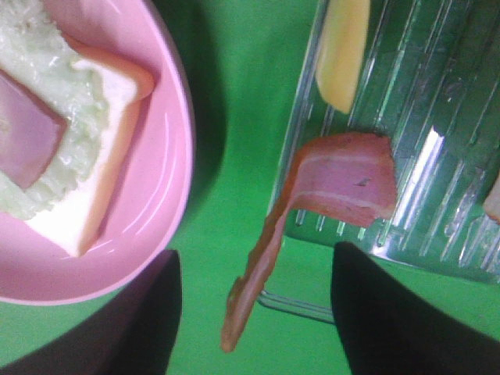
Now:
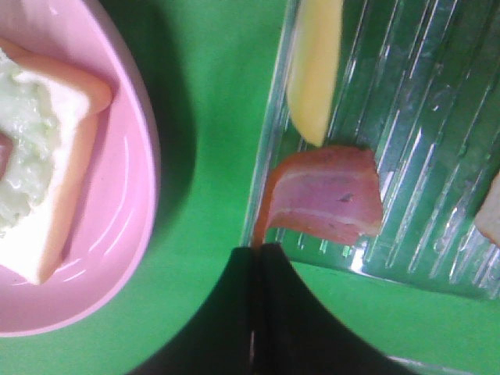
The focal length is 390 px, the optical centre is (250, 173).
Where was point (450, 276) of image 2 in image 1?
[459, 260]
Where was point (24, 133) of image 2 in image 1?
[77, 115]
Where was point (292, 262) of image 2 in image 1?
[311, 244]
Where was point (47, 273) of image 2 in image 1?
[86, 246]
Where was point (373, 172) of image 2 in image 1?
[389, 158]
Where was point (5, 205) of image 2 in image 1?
[55, 180]
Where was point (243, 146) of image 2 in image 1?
[269, 133]
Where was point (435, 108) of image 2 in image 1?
[448, 100]
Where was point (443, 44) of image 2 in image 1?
[456, 41]
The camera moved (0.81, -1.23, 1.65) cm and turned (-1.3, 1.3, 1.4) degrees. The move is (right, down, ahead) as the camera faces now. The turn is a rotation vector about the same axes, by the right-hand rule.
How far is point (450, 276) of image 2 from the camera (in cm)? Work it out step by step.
Same point in image 1: (459, 260)
Lens distortion: small
Without the rotation = (459, 260) rotated by (1.3, -1.3, -1.4) degrees = (449, 245)
Disparity in y = 245 − 276 = -31 px
Pixels from centre = 245 − 173 = 72 px
Depth = (focal length × move down − pixels from centre × move ahead) ÷ disparity = (390 × (-1.23) − 72 × 1.65) ÷ (-31) = (-479.7 − 118.8) ÷ (-31) = -598.5 ÷ (-31) = 19.3 cm
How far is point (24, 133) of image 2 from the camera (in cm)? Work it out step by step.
Same point in image 1: (77, 115)
Lens distortion: small
Without the rotation = (77, 115) rotated by (1.3, -1.3, -1.4) degrees = (64, 110)
Disparity in x = 64 − 24 = 40 px
Pixels from centre = 64 − 250 = -186 px
Depth = (focal length × move right − pixels from centre × move ahead) ÷ disparity = (390 × 0.81 − (-186) × 1.65) ÷ 40 = (315.9 − (-306.9)) ÷ 40 = 622.8 ÷ 40 = 15.6 cm
